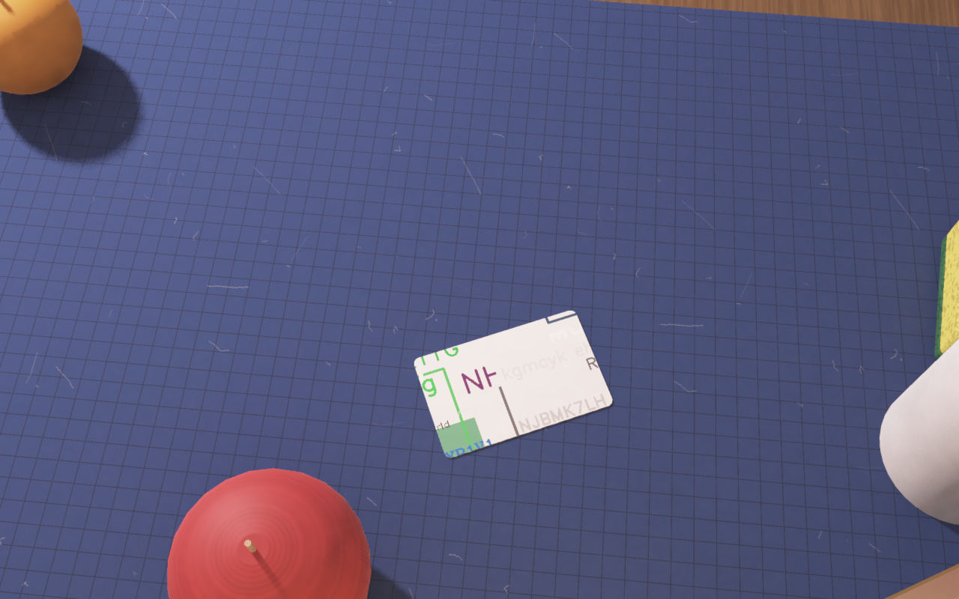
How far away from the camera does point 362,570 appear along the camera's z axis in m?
0.423

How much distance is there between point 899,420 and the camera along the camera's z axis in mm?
477

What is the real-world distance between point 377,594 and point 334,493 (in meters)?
0.063

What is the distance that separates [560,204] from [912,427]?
8.15 inches

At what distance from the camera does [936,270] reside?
1.772 feet

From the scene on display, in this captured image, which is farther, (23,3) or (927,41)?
(927,41)

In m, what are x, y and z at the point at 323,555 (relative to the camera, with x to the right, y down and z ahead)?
(-0.061, 0.100, 0.406)

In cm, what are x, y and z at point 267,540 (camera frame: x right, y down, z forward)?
(-8.2, 9.3, 40.2)

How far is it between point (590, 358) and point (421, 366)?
0.275 ft

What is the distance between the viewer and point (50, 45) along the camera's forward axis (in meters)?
0.551

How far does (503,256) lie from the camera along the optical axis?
1.783 feet

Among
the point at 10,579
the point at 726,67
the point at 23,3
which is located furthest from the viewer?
the point at 726,67

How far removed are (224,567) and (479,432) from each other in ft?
0.481

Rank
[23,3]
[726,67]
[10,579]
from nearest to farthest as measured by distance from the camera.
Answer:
[10,579] < [23,3] < [726,67]

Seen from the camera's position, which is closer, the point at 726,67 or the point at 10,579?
the point at 10,579

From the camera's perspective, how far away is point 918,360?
51.8cm

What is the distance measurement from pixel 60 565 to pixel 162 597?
50mm

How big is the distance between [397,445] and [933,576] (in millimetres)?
281

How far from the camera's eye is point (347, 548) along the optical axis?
41.6cm

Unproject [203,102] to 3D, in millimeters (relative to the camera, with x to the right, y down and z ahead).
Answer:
(-155, -111, 586)

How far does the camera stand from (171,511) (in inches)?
19.07

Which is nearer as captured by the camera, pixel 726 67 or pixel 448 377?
pixel 448 377

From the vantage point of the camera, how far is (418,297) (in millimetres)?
533
